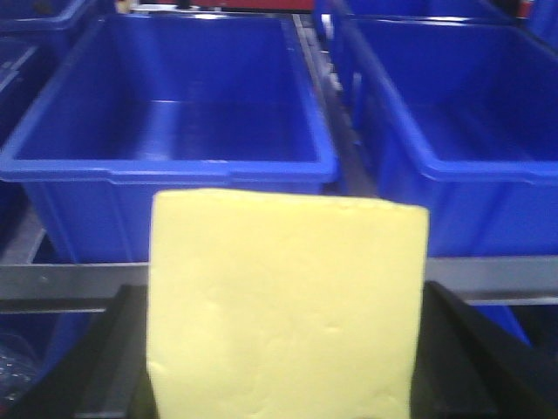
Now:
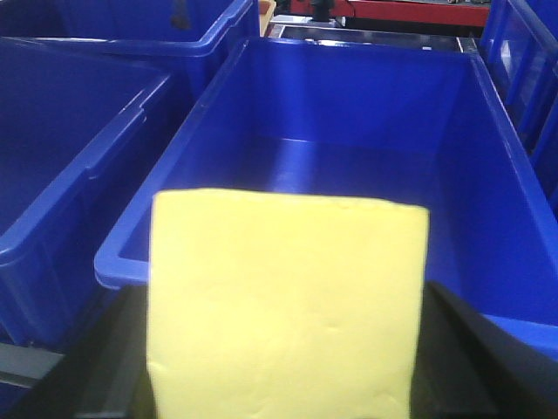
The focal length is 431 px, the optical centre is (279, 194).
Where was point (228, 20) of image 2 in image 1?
[86, 0]
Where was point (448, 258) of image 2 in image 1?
hidden
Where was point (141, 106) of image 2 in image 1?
[15, 69]
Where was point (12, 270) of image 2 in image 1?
out of view
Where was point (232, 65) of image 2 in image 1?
[91, 36]
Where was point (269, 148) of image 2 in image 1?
[138, 110]
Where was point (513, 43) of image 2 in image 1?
[330, 15]
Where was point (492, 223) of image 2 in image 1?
[295, 134]
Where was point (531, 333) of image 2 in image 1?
[290, 172]
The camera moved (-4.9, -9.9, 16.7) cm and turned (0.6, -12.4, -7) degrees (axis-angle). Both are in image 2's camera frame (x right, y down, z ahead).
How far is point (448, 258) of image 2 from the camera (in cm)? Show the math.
In image 1: hidden, so can't triangulate
Depth ≈ 53.5 cm
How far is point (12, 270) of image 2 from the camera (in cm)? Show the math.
In image 1: out of view, so can't triangulate
Depth ≈ 34.1 cm
